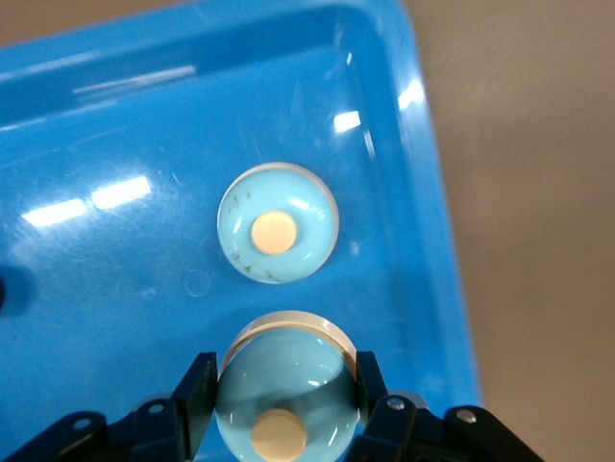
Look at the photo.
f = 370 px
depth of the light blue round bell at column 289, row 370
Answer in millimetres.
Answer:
It's roughly 132 mm from the lens.
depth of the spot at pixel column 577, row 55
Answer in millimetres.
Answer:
It's roughly 201 mm from the lens.
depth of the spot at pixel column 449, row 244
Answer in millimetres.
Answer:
It's roughly 180 mm from the lens.
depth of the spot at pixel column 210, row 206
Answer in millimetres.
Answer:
It's roughly 206 mm from the lens.
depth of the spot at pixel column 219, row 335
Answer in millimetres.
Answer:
It's roughly 217 mm from the lens.
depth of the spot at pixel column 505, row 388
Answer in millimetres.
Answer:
It's roughly 226 mm from the lens.
